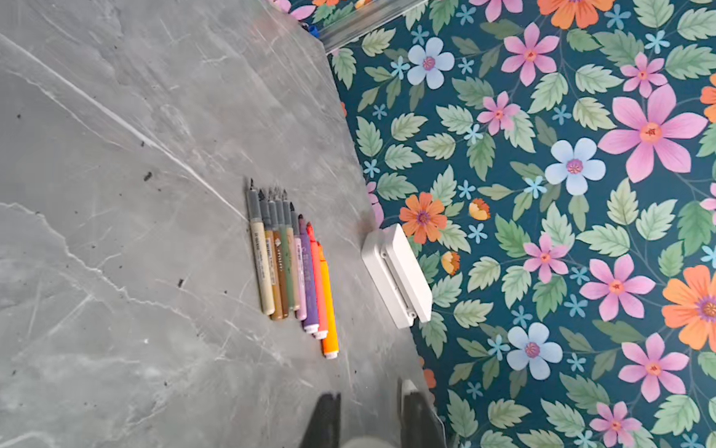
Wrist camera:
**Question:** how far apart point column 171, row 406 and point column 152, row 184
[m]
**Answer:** Around 0.145 meters

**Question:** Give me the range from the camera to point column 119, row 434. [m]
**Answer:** Around 0.251 meters

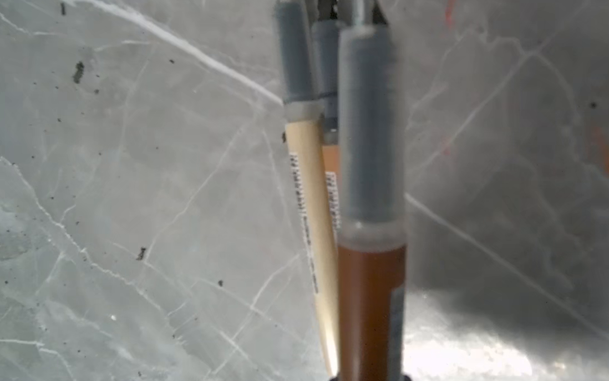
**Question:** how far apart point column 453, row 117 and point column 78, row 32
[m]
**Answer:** Around 0.161 meters

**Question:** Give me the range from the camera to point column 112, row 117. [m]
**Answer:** Around 0.174 meters

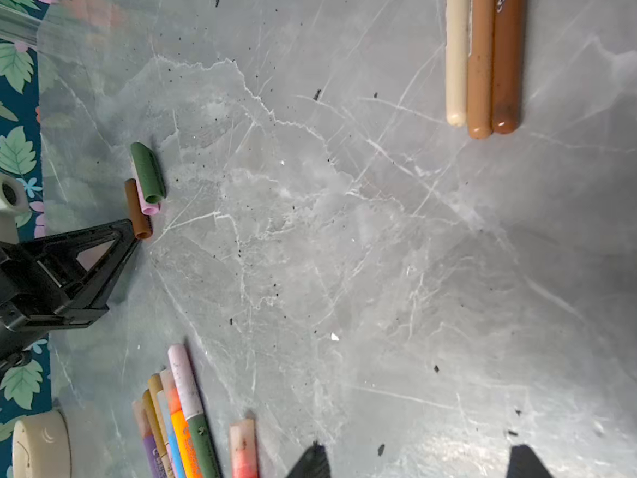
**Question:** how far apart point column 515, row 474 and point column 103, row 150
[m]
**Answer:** Around 0.541 meters

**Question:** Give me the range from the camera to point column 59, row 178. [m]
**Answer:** Around 0.658 meters

